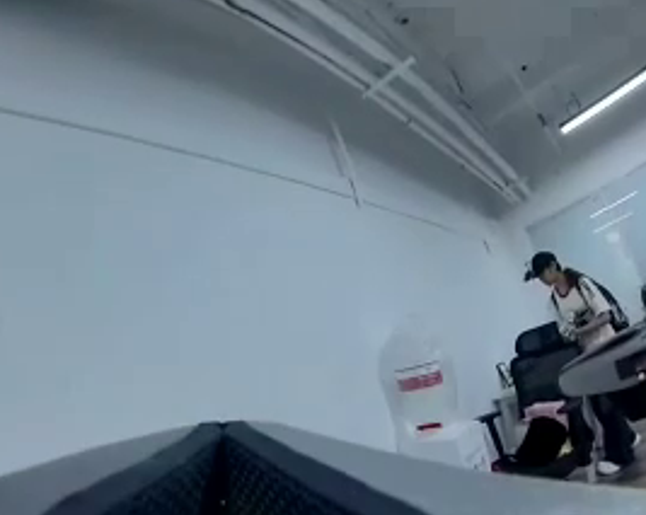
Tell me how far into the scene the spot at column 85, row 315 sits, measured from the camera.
About 83.1 centimeters.

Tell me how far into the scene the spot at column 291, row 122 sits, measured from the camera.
About 211.0 centimeters.

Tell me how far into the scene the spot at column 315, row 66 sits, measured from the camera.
About 286.2 centimeters.

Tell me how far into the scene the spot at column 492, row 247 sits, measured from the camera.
About 450.4 centimeters.

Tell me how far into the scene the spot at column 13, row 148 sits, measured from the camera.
About 81.2 centimeters.

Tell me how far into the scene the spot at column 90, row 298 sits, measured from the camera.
About 85.9 centimeters.

